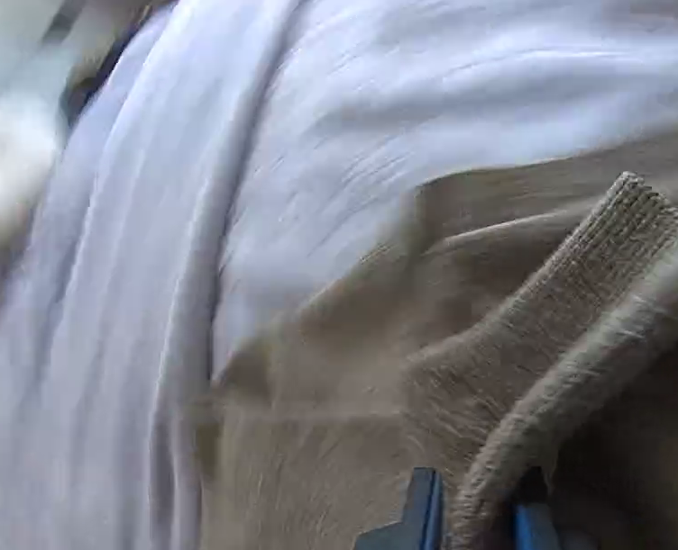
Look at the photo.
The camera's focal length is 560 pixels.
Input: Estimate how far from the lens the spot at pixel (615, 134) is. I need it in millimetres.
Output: 160 millimetres.
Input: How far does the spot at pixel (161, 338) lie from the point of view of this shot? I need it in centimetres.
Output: 35.6 centimetres.
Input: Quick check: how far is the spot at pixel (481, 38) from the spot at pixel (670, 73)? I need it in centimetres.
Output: 10.7 centimetres.
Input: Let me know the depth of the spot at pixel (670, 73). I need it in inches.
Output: 5.9 inches.
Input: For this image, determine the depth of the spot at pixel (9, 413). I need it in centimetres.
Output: 75.4 centimetres.
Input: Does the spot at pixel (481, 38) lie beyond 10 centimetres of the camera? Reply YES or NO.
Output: YES.
